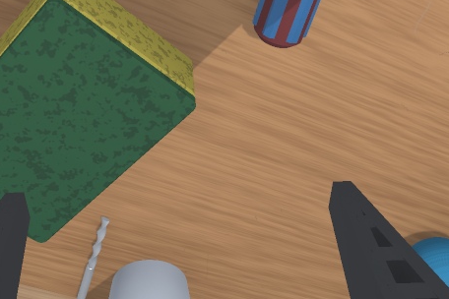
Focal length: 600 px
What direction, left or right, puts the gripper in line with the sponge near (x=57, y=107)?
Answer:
left
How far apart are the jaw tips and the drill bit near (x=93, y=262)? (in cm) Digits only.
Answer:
23.0
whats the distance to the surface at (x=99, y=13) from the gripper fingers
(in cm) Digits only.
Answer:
11.9
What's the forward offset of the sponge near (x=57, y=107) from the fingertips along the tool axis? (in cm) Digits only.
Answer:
10.0
